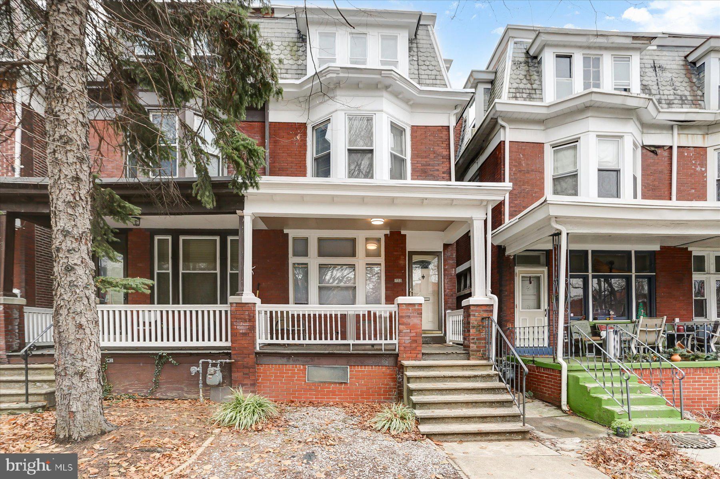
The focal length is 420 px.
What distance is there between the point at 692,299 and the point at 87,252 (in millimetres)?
12843

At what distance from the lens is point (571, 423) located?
6598 mm

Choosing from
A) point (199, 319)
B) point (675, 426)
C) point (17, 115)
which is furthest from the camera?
point (199, 319)

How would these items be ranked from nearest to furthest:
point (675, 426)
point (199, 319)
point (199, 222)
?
point (675, 426) < point (199, 319) < point (199, 222)

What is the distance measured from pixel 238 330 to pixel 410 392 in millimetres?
3130

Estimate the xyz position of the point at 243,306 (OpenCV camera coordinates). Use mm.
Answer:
(-2057, 1178, 7363)

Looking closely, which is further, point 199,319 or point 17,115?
point 199,319

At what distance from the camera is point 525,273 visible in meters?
10.3

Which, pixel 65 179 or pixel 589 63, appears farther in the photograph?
pixel 589 63

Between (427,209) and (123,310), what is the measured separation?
5905 millimetres

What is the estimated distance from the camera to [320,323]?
9.77 metres

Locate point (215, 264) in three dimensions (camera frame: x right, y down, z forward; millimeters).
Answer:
(-3422, 598, 9906)

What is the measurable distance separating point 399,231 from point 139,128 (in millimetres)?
5684

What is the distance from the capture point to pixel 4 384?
702 centimetres

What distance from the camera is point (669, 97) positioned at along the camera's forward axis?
10.8 metres

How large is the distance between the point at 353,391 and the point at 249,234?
3.36 m

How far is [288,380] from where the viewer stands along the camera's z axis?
23.7 ft

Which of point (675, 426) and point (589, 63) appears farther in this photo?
point (589, 63)

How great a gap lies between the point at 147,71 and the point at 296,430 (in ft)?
16.6

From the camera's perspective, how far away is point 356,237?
390 inches

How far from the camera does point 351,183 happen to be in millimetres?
7449

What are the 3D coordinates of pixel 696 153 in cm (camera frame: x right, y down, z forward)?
(852, -218, 1057)

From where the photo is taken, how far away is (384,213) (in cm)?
790
